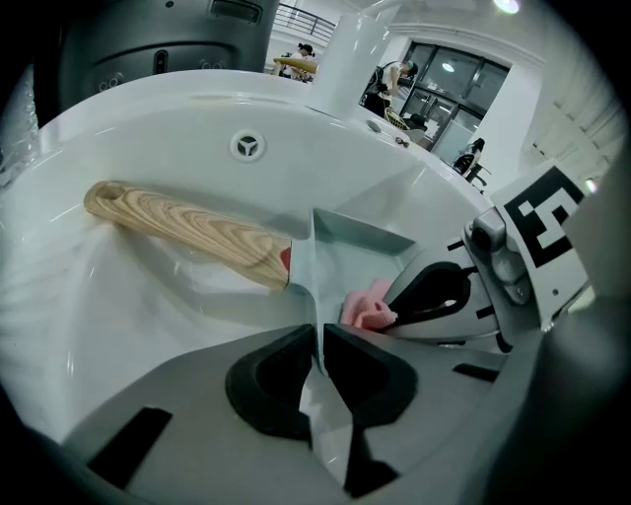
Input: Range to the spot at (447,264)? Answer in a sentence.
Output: Measured from the camera, the spot at (447,264) is 10.7cm away.
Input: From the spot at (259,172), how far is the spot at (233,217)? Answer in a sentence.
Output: The direct distance between the spot at (259,172) and the spot at (233,217) works out to 5.2cm.
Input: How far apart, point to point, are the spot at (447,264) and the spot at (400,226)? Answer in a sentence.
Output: Between the spot at (447,264) and the spot at (400,226), the distance is 17.2cm.
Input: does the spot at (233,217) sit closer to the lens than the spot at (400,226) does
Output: Yes.
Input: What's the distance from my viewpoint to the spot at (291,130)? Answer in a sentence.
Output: Seen from the camera, the spot at (291,130) lies at a depth of 10.6cm.
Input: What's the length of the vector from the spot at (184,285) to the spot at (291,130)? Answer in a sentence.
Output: distance from the spot at (184,285) to the spot at (291,130) is roughly 16.9cm
